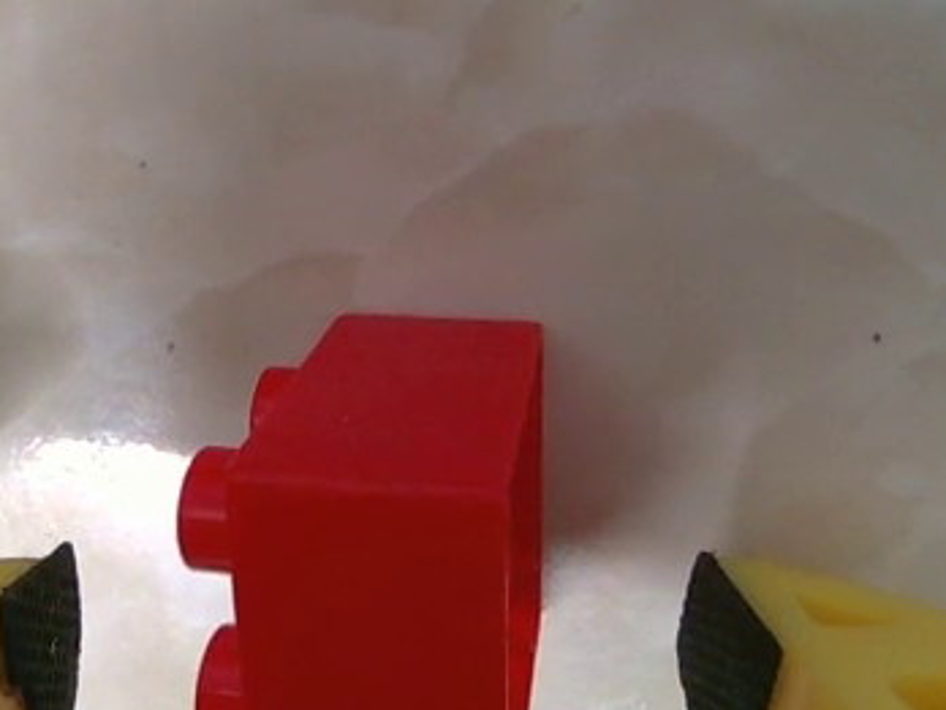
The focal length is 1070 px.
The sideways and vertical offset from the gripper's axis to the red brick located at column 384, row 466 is 0 inches to the right and 1 inch up.
